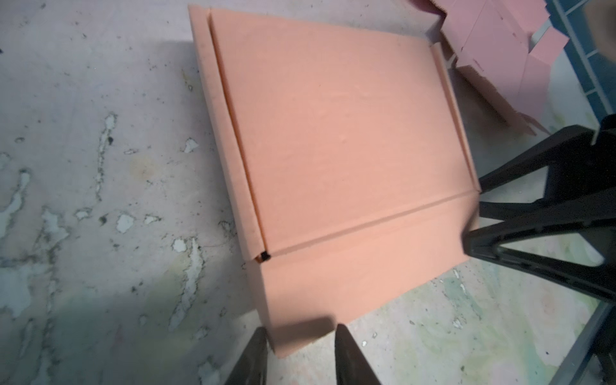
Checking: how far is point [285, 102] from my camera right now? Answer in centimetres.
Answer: 10.1 cm.
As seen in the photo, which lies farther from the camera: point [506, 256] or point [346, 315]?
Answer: Point [506, 256].
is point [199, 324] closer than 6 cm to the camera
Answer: No.
